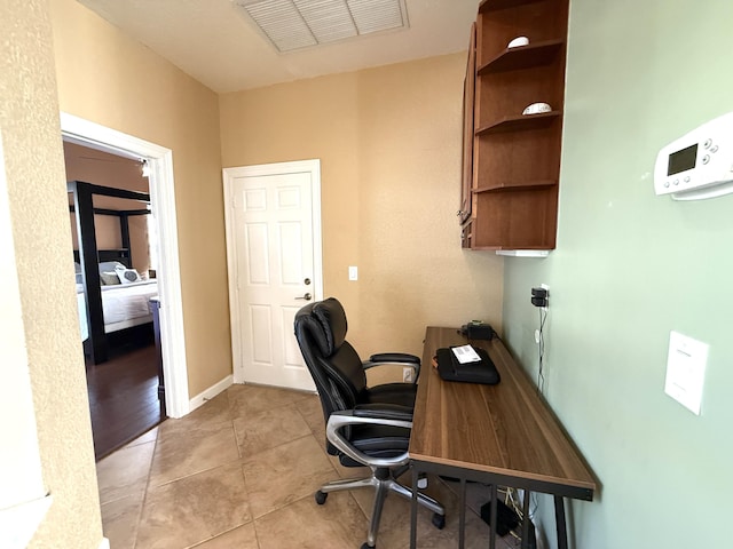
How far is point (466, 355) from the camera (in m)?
1.650
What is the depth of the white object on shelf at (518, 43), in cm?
120.2
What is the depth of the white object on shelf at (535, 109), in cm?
121.8
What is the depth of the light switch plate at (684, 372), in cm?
55.9
